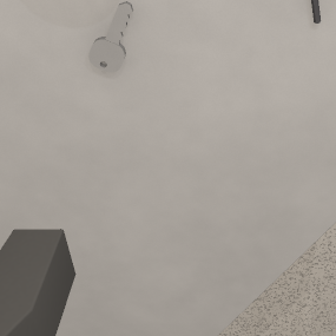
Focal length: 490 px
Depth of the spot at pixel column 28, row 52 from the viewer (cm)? Approximately 29.0 cm.
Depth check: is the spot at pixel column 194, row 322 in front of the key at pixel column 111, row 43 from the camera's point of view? No.
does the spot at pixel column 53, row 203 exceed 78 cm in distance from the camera No.
